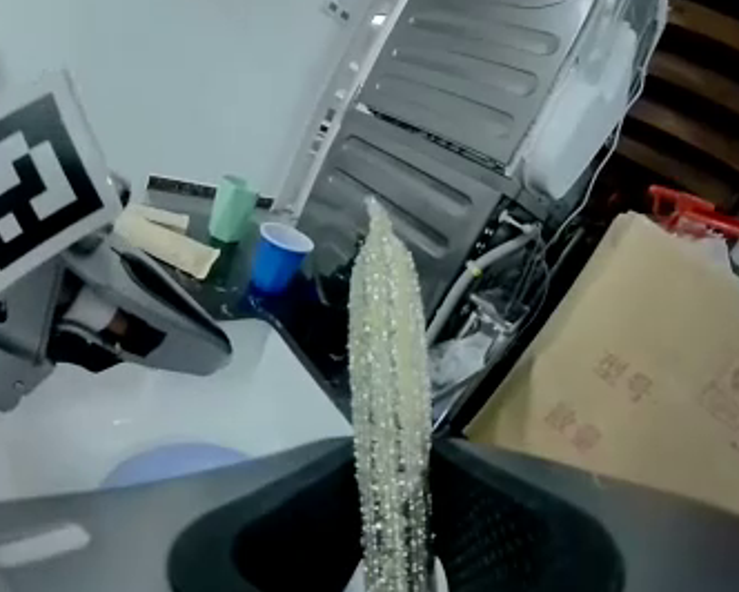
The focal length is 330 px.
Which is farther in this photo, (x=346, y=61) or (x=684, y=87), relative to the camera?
(x=346, y=61)

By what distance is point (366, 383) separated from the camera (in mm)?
88

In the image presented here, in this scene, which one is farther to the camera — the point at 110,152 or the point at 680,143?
the point at 110,152

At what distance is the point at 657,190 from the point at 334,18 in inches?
90.53

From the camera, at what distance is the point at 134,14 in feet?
4.086

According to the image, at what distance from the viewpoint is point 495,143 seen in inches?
22.65

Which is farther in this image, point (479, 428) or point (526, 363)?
point (479, 428)

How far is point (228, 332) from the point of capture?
38.8 centimetres

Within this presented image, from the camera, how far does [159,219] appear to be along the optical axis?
0.443 m

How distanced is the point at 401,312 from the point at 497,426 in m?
0.325

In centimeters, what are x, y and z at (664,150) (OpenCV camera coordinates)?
(164.6, -80.7, 136.3)

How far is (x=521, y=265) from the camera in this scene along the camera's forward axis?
793mm

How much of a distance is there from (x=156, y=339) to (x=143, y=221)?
1.064ft

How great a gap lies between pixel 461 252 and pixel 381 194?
0.248 meters

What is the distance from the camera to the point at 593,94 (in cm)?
51.6

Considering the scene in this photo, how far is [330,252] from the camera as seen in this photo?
0.874m

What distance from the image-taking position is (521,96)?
0.530 meters

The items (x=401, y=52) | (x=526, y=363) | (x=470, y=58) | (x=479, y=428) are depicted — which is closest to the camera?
(x=526, y=363)

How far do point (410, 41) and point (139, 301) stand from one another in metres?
0.827

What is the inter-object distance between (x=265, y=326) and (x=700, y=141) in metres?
2.036

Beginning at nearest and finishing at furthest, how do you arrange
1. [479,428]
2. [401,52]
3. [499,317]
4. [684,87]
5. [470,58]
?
[499,317] < [479,428] < [470,58] < [401,52] < [684,87]

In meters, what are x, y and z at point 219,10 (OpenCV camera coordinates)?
(-0.901, -1.595, 1.467)

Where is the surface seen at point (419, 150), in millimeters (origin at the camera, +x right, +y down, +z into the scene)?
(106, -318, 684)
